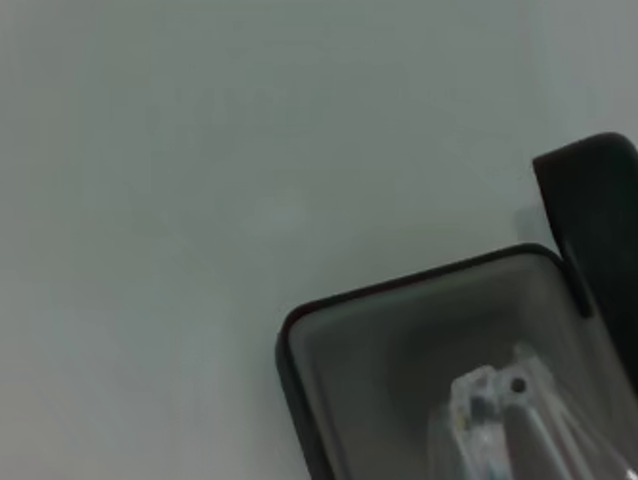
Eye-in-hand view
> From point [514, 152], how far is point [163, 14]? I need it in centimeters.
I get 9.1 centimeters.
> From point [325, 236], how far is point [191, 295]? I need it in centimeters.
I get 3.4 centimeters.
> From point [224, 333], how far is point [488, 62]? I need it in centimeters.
I get 9.8 centimeters.
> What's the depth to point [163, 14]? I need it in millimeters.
It's roughly 277 millimeters from the lens.
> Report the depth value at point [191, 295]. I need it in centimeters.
It's 25.2 centimeters away.
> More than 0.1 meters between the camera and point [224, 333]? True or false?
True
